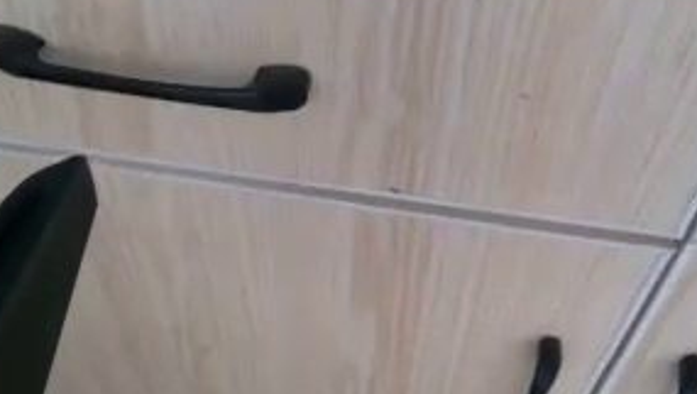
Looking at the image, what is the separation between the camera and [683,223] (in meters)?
0.352

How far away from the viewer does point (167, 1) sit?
0.326 m

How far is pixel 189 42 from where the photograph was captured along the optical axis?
340 mm

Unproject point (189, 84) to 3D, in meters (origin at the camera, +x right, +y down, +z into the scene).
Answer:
(-0.070, -0.050, 0.357)

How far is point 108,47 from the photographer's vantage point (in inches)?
13.80

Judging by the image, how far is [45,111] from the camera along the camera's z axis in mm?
388

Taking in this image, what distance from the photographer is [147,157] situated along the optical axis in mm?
401

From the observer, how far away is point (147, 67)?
35.5 centimetres

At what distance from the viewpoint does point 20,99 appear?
1.264 ft

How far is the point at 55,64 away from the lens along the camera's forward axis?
0.344 meters
